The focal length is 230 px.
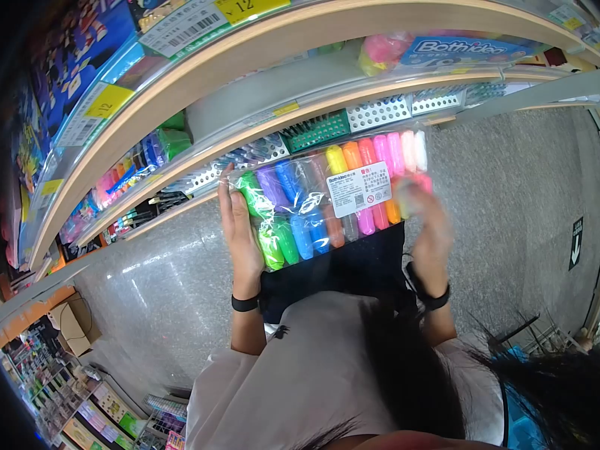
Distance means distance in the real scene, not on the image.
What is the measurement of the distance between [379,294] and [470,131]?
612 mm

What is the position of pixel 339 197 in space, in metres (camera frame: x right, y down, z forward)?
(0.048, -0.034, 0.273)

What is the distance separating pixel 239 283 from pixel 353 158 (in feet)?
0.734

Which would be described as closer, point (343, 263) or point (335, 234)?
point (335, 234)

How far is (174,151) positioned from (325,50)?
0.918 feet

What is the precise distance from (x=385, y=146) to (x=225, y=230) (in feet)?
0.775

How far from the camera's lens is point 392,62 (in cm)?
21.5

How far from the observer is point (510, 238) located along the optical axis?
60.6cm

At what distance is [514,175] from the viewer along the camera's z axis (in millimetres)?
546

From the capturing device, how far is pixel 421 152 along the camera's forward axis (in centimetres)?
28.8

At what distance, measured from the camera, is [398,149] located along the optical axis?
0.283 m

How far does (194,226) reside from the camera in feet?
2.506

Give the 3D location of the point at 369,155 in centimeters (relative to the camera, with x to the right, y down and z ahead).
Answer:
(8.9, -9.1, 28.0)

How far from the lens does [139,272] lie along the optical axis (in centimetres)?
85.0

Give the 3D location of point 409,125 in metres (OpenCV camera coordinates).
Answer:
(0.255, -0.237, 0.464)

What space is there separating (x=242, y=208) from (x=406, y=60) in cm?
27.2

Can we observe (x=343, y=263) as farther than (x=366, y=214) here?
Yes

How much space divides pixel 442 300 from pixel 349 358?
176 millimetres

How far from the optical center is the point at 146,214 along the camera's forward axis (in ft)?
1.971

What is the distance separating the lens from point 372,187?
0.916 feet
